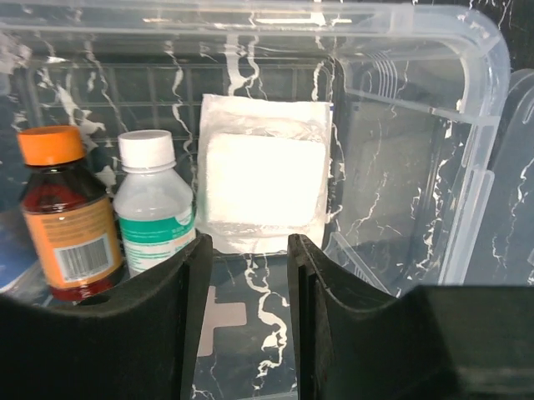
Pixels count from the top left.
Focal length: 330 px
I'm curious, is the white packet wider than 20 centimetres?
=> no
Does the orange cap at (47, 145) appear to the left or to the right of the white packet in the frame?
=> left
